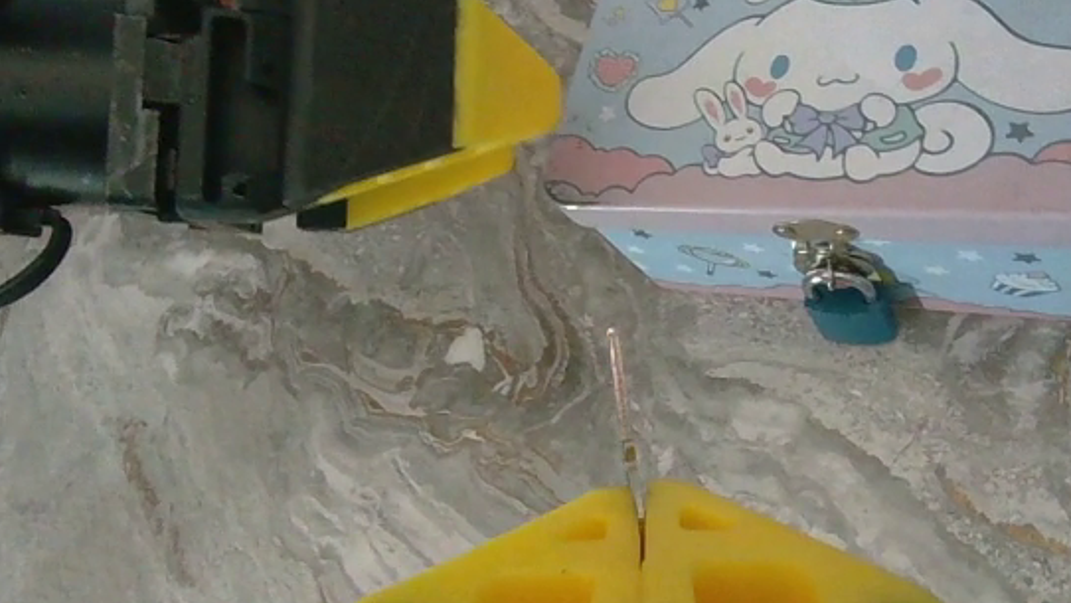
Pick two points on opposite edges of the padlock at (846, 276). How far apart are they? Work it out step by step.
Real size ≈ 2.4 cm
Endpoints: (805, 294), (879, 263)
Size in the image = √((879 - 805)² + (294 - 263)²) = 80 px
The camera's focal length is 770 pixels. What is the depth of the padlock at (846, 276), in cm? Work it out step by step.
Distance = focal length × real size / size in the image = 770 × 2.4 / 80 = 23.1 cm
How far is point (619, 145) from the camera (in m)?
0.235
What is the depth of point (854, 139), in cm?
19.9
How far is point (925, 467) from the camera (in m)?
0.227
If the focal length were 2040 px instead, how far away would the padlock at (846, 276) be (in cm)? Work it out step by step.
Distance = focal length × real size / size in the image = 2040 × 2.4 / 80 = 61.2 cm
